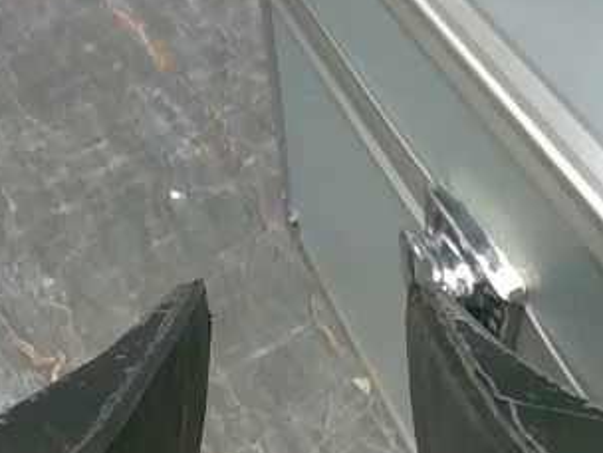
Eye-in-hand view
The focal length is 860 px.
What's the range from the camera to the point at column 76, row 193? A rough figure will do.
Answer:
34 cm
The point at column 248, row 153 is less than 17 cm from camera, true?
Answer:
no
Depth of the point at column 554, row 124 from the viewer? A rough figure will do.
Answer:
13 cm
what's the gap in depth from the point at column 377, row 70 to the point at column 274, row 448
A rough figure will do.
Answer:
9 cm
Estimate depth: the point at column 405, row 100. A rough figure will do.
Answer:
16 cm
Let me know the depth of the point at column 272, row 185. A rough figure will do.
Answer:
34 cm
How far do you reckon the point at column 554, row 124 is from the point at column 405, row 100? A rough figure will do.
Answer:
4 cm
